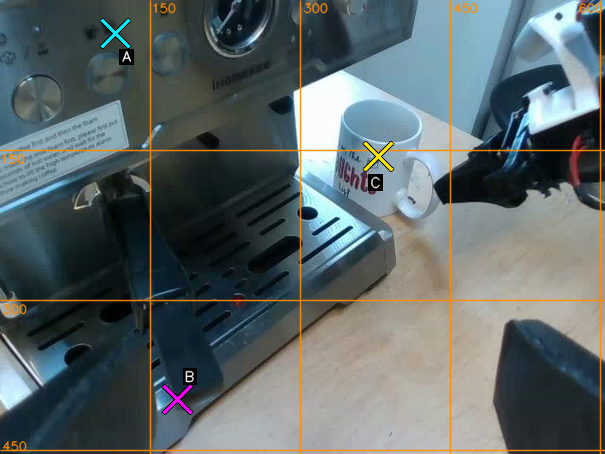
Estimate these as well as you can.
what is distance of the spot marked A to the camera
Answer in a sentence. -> The camera is separated from the spot marked A by 22.9 cm.
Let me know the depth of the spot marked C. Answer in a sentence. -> The depth of the spot marked C is 54.3 cm.
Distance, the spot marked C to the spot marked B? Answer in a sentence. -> Measured point to point, the spot marked C and the spot marked B are 36.7 cm apart.
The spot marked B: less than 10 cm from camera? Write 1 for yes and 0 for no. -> 0
